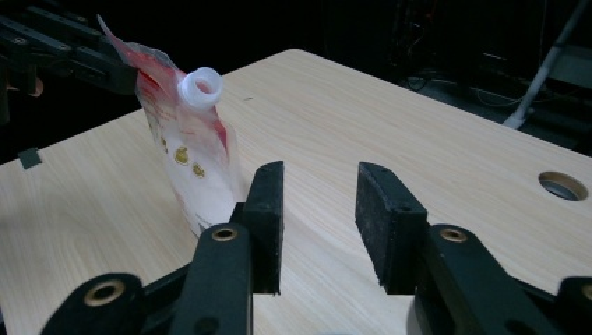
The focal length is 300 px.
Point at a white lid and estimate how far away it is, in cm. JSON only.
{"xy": [200, 85], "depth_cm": 16.5}
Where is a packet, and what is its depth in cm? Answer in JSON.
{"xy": [210, 143], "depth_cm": 20.5}
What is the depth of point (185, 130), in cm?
21.9
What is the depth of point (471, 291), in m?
0.052
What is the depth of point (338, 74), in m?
0.585
